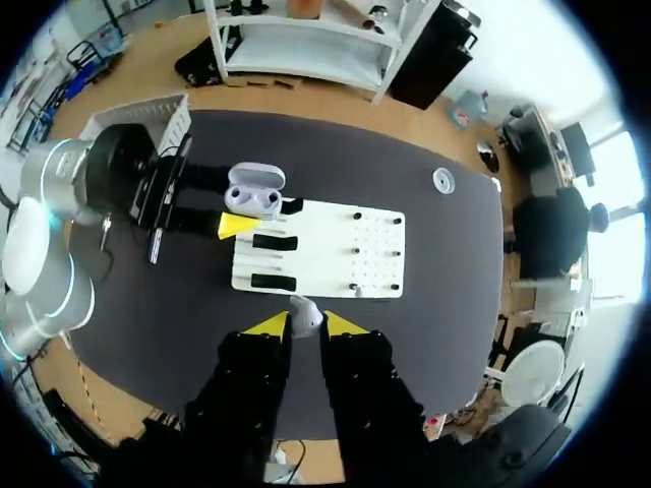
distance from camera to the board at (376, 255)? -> Depth: 14.4 in.
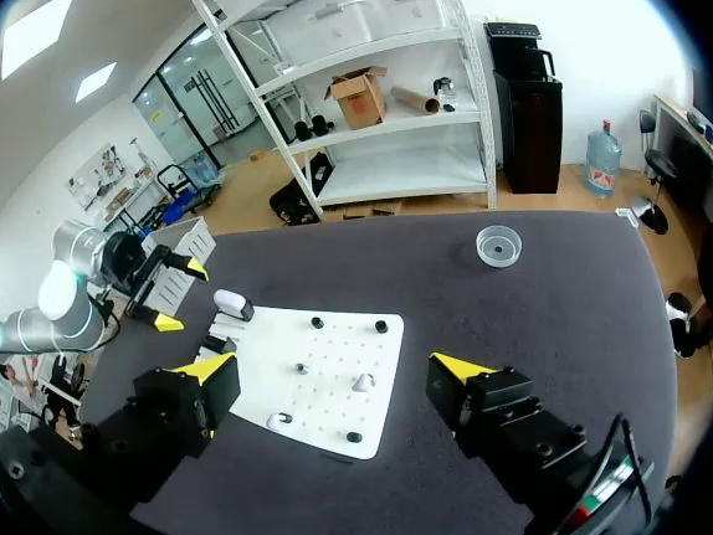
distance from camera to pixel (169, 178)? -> Depth: 127.1 in.
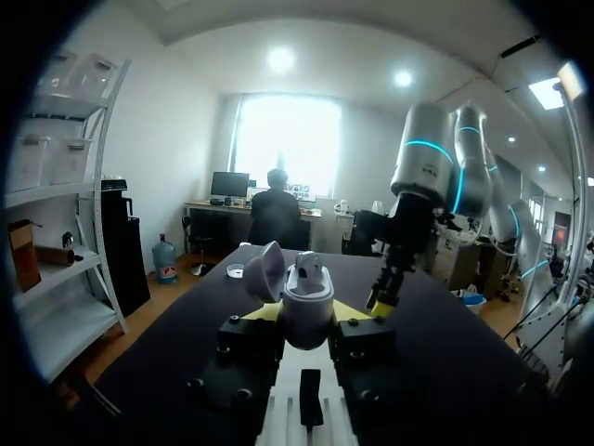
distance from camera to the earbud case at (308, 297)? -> Depth: 3.3 in.
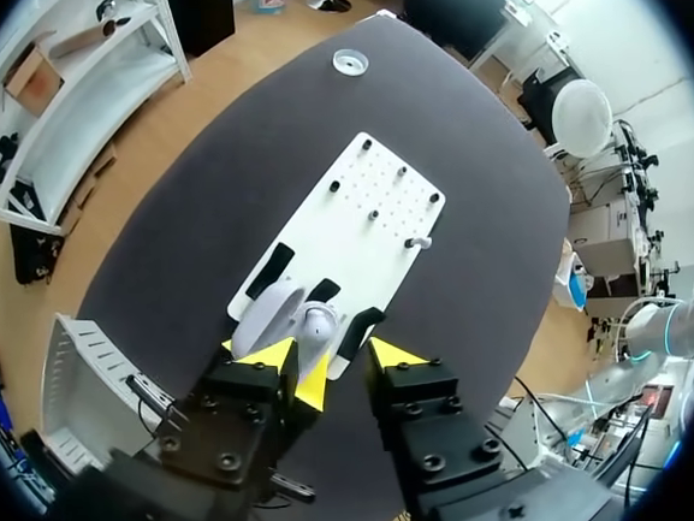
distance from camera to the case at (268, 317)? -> Depth: 4.1 in.
